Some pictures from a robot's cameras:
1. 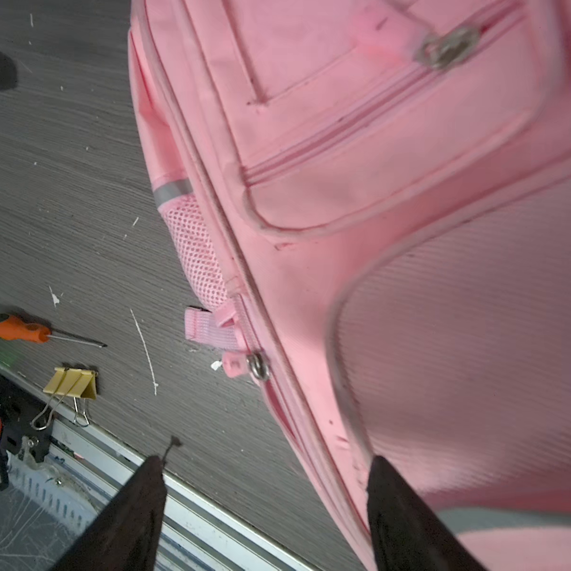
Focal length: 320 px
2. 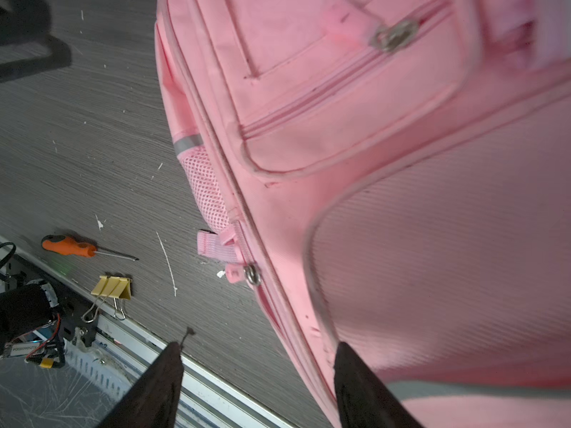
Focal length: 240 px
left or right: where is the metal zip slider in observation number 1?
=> right
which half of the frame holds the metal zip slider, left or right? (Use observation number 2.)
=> right
